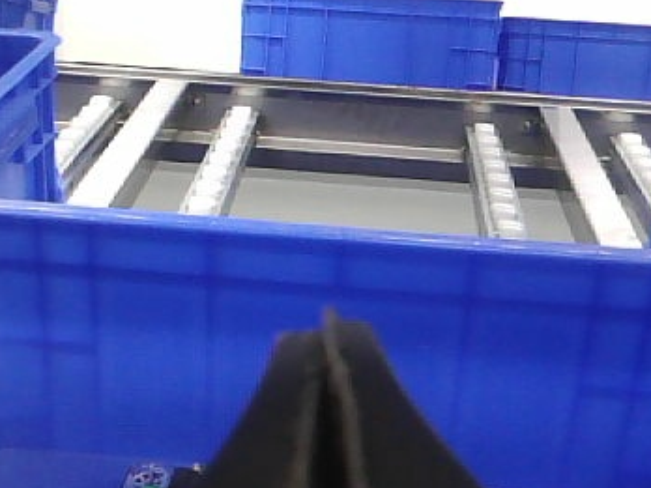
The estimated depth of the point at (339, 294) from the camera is 19.6 in.
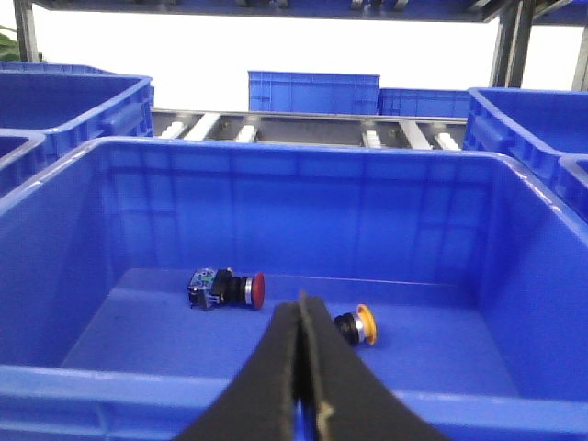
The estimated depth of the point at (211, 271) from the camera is 19.2 in.
